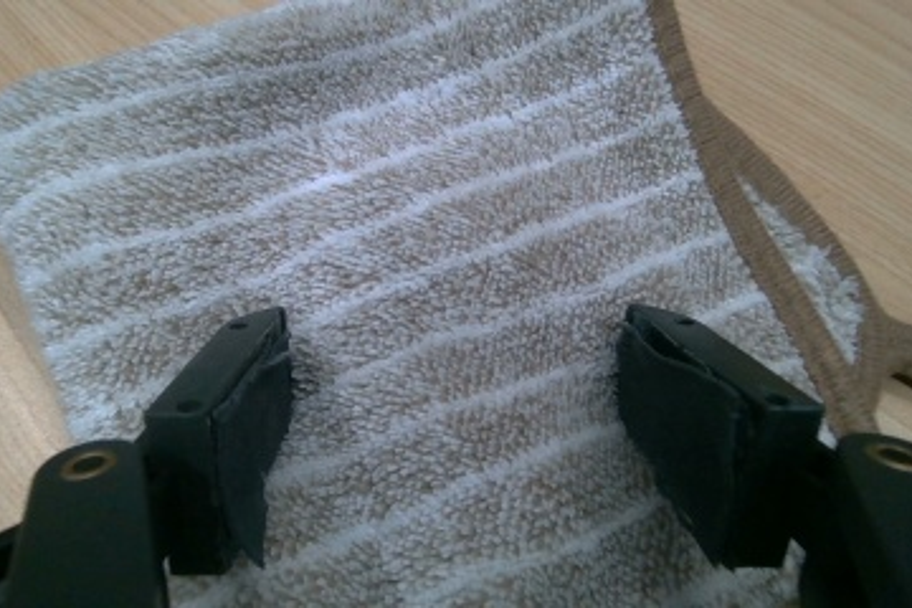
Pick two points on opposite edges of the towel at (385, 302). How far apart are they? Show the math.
True size ≈ 18.2 cm
Edges: (29, 302), (872, 302)
Size in the image = 872 − 29 = 843 px
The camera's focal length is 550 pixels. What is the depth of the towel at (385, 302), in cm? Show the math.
Distance = focal length × true size ÷ size in the image = 550 × 18.2 ÷ 843 = 11.9 cm
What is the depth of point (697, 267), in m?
0.12
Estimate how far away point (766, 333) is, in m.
0.11
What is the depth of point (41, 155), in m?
0.12
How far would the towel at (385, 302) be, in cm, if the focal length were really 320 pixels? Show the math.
Distance = focal length × true size ÷ size in the image = 320 × 18.2 ÷ 843 = 6.9 cm
